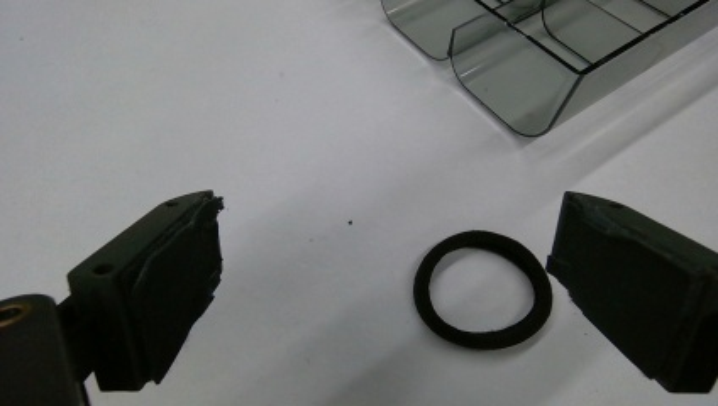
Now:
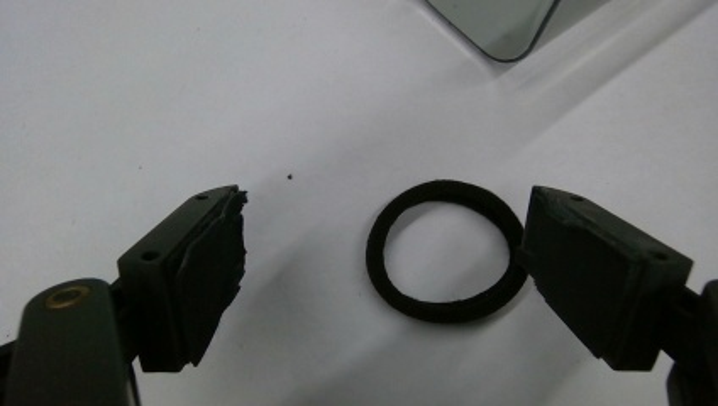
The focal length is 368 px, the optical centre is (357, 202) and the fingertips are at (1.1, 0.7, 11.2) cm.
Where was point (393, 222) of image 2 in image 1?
[437, 262]
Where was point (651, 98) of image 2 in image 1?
[654, 170]
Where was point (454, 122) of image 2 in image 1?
[487, 184]
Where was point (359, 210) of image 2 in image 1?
[408, 252]
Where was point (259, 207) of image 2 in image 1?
[323, 246]
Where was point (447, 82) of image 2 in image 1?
[479, 150]
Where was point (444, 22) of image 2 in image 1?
[477, 102]
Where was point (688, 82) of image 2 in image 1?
[686, 157]
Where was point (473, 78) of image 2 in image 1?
[501, 149]
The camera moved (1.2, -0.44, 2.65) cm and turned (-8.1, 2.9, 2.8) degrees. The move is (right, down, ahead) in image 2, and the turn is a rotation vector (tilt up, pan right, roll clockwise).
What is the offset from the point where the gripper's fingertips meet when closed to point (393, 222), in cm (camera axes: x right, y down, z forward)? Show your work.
Match in image 1: (437, 262)
Lens distortion: small
Without the rotation = (437, 262) rotated by (8.1, -2.9, -2.8) degrees = (418, 206)
Parallax in x = 418 - 393 = 25 px
Pixels from centre = 418 - 357 = 61 px
Depth = (focal length × move right - pixels from centre × move ahead) / parallax = (368 × 1.2 - 61 × 2.65) / 25 = (441.6 - 161.65) / 25 = 279.95 / 25 = 11.2 cm
Right of the camera = (x - centre x) × depth / focal length = (393 - 357) × 11.2 / 368 = 1.1 cm
Down from the camera = (y - centre y) × depth / focal length = (222 - 202) × 11.2 / 368 = 0.6 cm
From the fingertips = (right, down, depth) - fingertips = (1.1, 0.6, 11.2) - (1.1, 0.7, 11.2) = (0.0, -0.1, 0.0) cm
Between the fingers? yes
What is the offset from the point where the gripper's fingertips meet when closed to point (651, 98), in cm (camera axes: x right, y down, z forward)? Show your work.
Match in image 1: (654, 170)
Lens distortion: small
Without the rotation = (654, 170) rotated by (8.1, -2.9, -2.8) degrees = (628, 105)
Parallax in x = 628 - 651 = -23 px
Pixels from centre = 628 - 357 = 271 px
Depth = (focal length × move right - pixels from centre × move ahead) / parallax = (368 × 1.2 - 271 × 2.65) / (-23) = (441.6 - 718.15) / (-23) = -276.55 / (-23) = 12.0 cm
Right of the camera = (x - centre x) × depth / focal length = (651 - 357) × 12.0 / 368 = 9.6 cm
Down from the camera = (y - centre y) × depth / focal length = (98 - 202) × 12.0 / 368 = -3.4 cm
From the fingertips = (right, down, depth) - fingertips = (9.6, -3.4, 12.0) - (1.1, 0.7, 11.2) = (8.5, -4.1, 0.8) cm
Between the fingers? no
